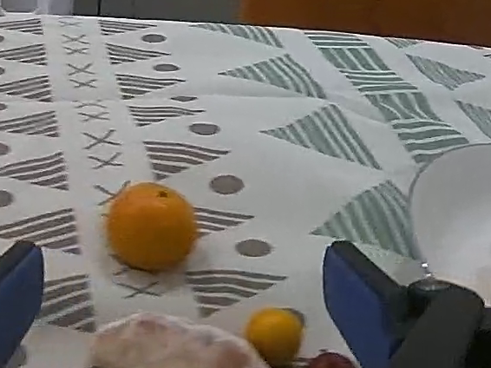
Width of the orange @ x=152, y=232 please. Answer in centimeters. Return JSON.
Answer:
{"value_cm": 4.2}
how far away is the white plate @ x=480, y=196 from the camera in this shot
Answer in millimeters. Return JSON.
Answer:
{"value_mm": 350}
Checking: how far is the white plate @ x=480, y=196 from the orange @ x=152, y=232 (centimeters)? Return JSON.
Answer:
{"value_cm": 19.8}
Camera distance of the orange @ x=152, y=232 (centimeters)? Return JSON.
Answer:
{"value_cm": 28.9}
